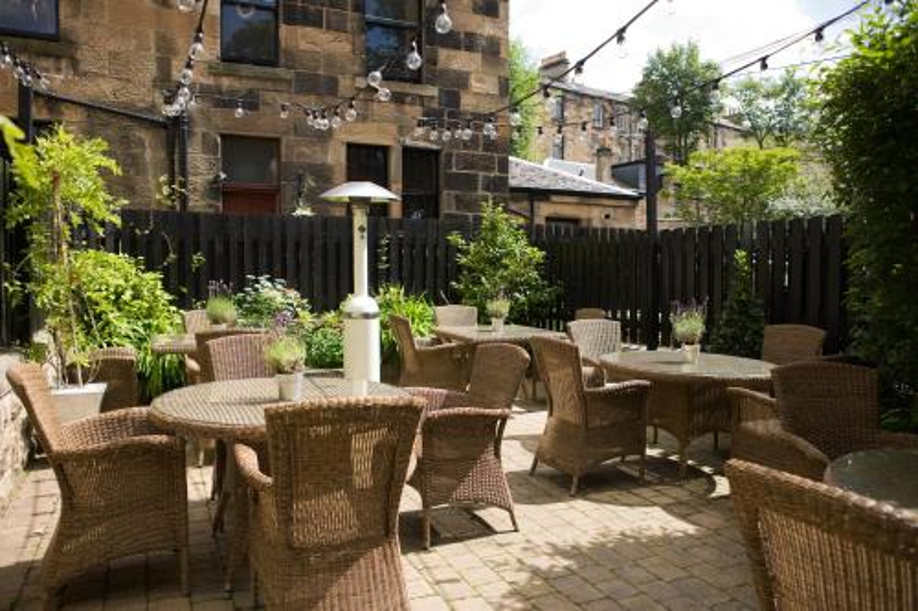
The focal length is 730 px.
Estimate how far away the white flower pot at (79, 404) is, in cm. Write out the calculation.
Opposite edges: (51, 393), (106, 387)
Real size ≈ 37.8 cm
Size in the image = √((106 - 51)² + (393 - 387)²) = 55 px
Depth = focal length × real size / size in the image = 730 × 37.8 / 55 = 501.7 cm
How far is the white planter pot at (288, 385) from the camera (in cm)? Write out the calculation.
Opposite edges: (290, 373), (290, 401)
Real size ≈ 14.2 cm
Size in the image = 401 - 373 = 28 px
Depth = focal length × real size / size in the image = 730 × 14.2 / 28 = 370.2 cm
